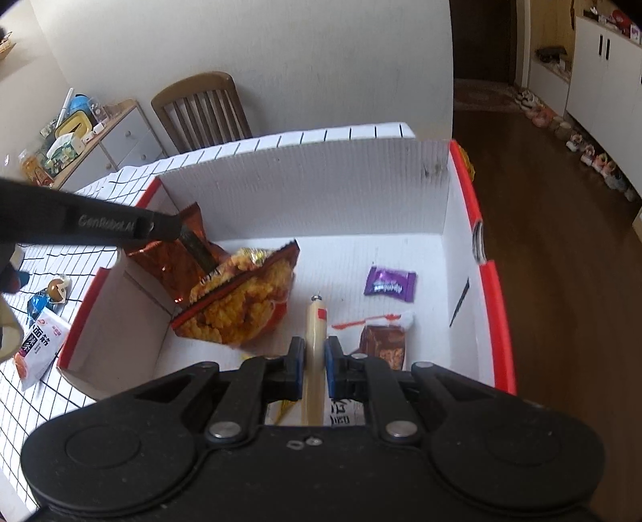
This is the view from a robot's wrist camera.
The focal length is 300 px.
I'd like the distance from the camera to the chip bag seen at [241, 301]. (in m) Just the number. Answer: 0.199
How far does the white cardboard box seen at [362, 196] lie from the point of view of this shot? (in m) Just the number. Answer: 0.250
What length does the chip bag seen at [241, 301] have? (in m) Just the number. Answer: 0.094
